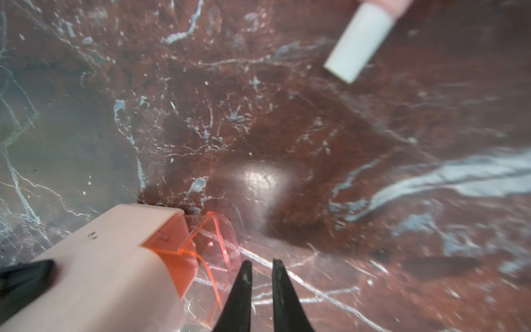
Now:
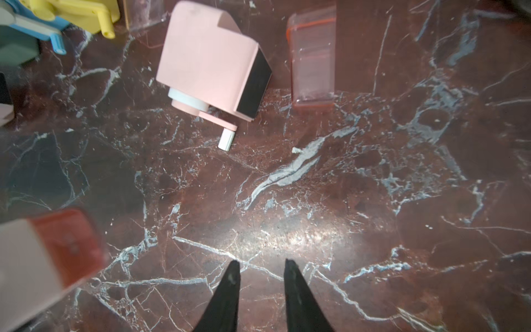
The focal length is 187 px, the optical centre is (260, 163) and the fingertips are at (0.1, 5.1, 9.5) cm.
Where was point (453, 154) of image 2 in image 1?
out of view
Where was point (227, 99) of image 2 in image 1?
out of view
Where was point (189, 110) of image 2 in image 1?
out of view
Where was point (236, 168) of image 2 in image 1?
[351, 131]
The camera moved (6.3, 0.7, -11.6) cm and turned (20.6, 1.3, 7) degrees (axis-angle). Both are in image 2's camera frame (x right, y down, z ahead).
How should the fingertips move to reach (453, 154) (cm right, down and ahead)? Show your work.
In image 1: out of view, so can't triangulate
Estimated depth ≈ 15.0 cm
Right of the camera = (x - centre x) · depth / focal length = (453 - 260) · 15.0 / 187 = 15.5 cm
Down from the camera = (y - centre y) · depth / focal length = (154 - 163) · 15.0 / 187 = -0.7 cm
From the fingertips = (right, down, depth) - fingertips = (15.5, -0.7, 15.0) - (0.1, 5.1, 9.5) = (15.4, -5.8, 5.5) cm
Between the fingers? no
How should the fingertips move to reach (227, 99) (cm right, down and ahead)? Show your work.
In image 1: out of view, so can't triangulate
Estimated depth ≈ 13.7 cm
Right of the camera ≈ -2.5 cm
Down from the camera ≈ -4.4 cm
From the fingertips = (right, down, depth) - fingertips = (-2.5, -4.4, 13.7) - (0.1, 5.1, 9.5) = (-2.6, -9.5, 4.2) cm
Between the fingers? no
